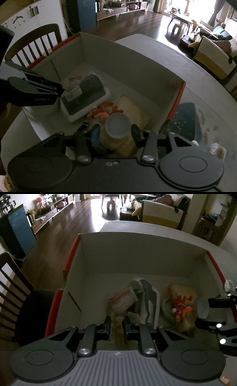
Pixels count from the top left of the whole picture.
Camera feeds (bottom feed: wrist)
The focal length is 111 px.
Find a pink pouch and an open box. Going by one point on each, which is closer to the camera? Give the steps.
Pink pouch: at (123, 302), depth ~ 17.2 cm
Open box: at (148, 256), depth ~ 21.5 cm
Depths: 17.2 < 21.5
Closer to the camera: pink pouch
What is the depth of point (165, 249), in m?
0.196
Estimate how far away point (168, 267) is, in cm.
23.9
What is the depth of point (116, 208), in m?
2.459
